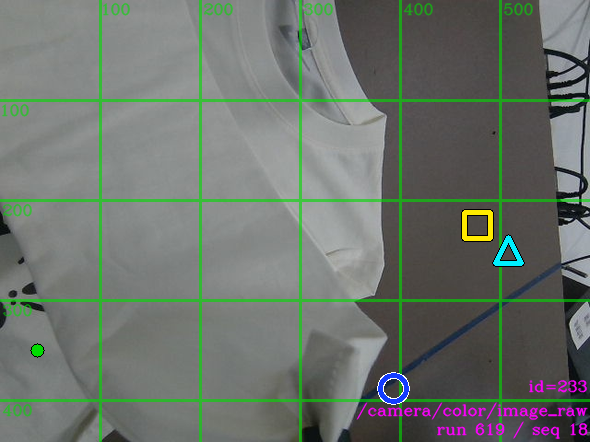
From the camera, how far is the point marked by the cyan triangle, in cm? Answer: Estimated at 49.9cm.
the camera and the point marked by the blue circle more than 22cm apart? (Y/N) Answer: Y
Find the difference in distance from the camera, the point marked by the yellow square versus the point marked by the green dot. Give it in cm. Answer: Roughly 15.9cm.
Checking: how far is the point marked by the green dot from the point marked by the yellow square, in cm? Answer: Somewhere around 42.4cm.
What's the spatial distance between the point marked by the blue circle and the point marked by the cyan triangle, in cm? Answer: Straight line: 20.8cm.
